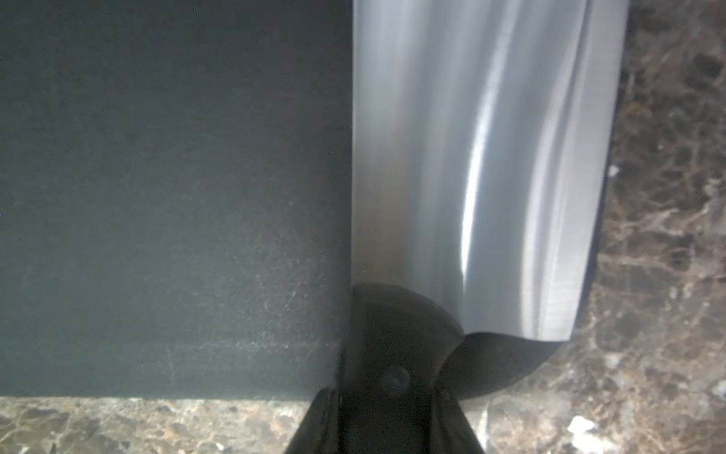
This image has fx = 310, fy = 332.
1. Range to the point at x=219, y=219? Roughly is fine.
about 4 in
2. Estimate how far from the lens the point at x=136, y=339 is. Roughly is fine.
about 4 in
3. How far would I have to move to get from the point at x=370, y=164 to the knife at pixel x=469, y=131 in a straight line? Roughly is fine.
about 1 in
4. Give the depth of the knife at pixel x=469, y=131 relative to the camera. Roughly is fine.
about 3 in
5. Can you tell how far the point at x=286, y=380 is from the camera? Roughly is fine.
about 4 in
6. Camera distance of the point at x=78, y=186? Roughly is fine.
about 4 in
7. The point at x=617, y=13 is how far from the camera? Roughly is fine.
about 3 in
